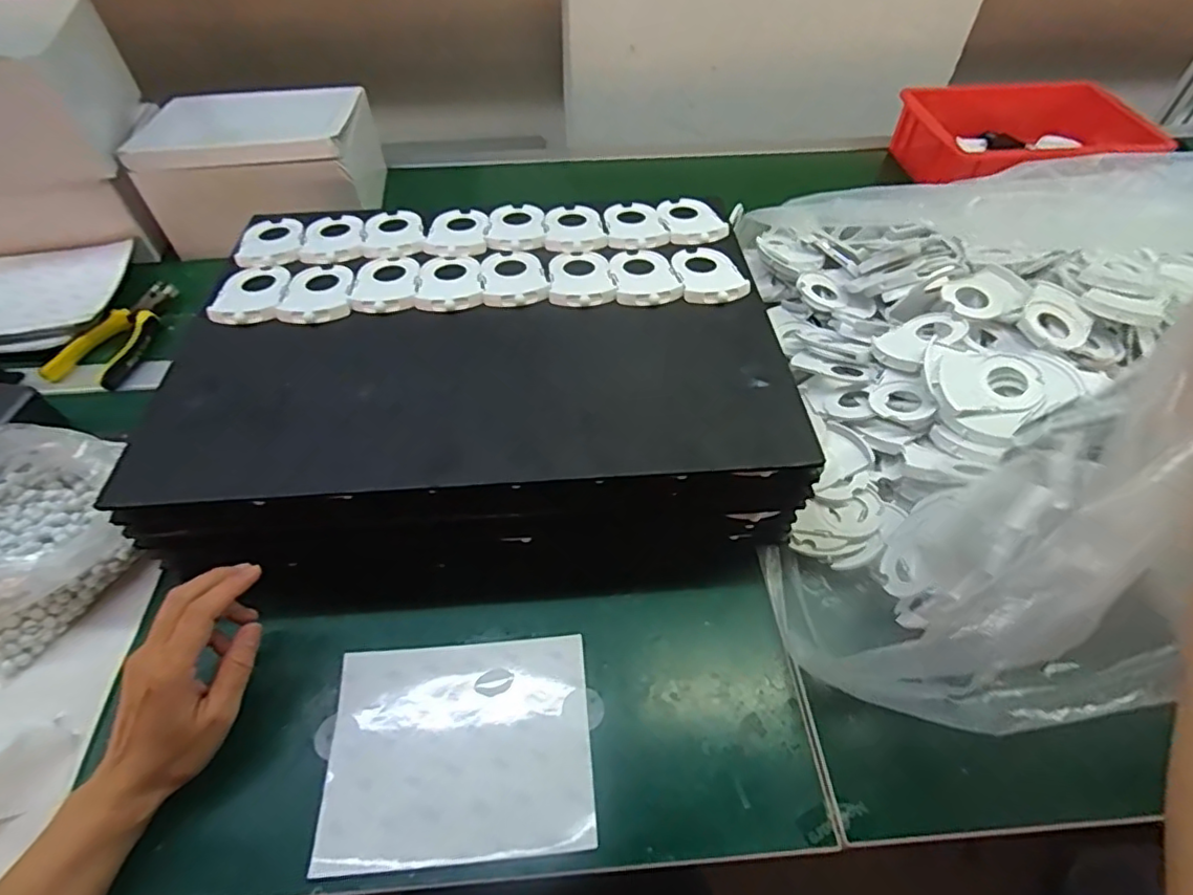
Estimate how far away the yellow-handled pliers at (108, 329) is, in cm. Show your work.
Edges: (46, 381), (175, 285)
Physical size across the line of sight ≈ 17.4 cm
Apparent size = √((175 - 46)² + (381 - 285)²) = 161 px
Focal length ≈ 610 px
Distance = focal length × physical size / apparent size = 610 × 17.4 / 161 = 65.9 cm
